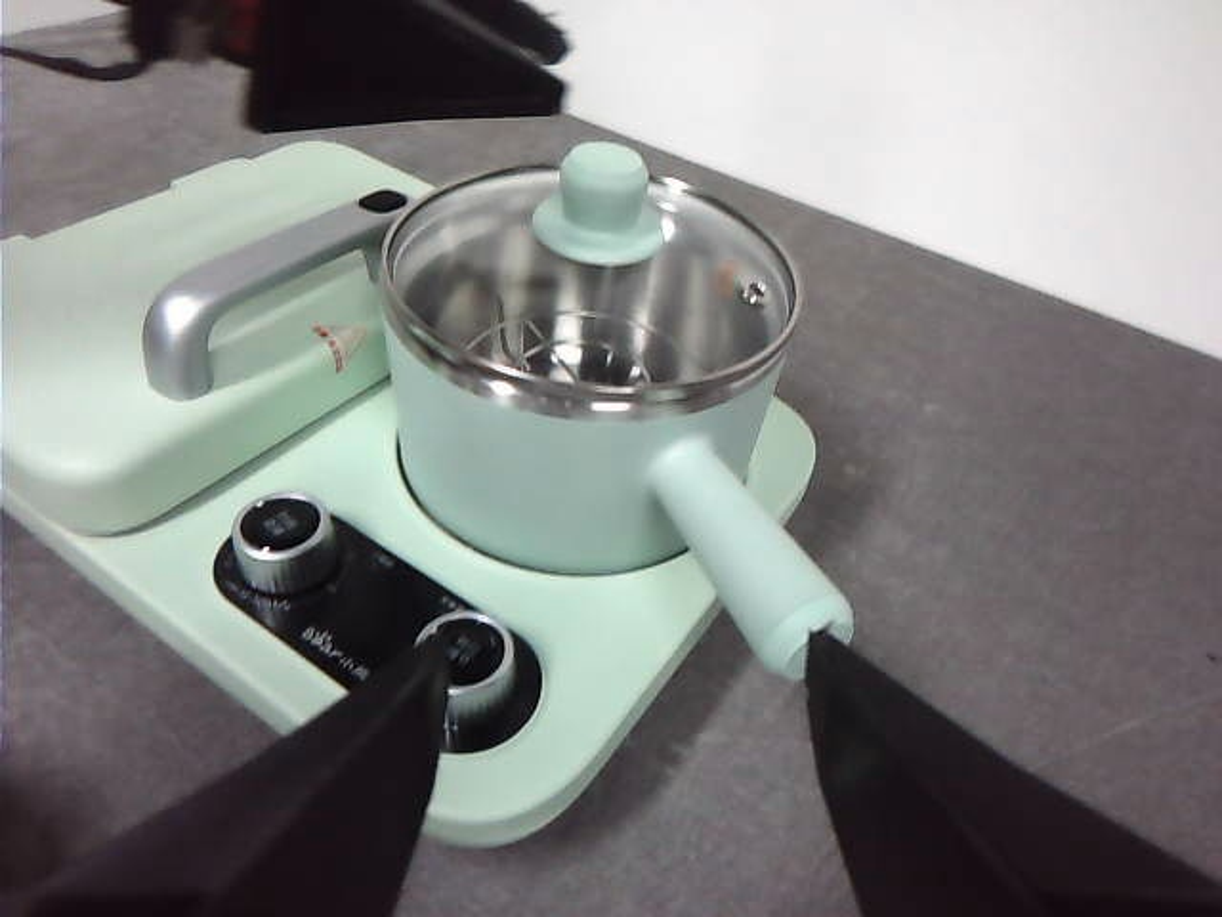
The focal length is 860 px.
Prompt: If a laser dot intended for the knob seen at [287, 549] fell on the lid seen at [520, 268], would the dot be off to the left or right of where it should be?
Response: right

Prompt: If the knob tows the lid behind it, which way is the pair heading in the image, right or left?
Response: left

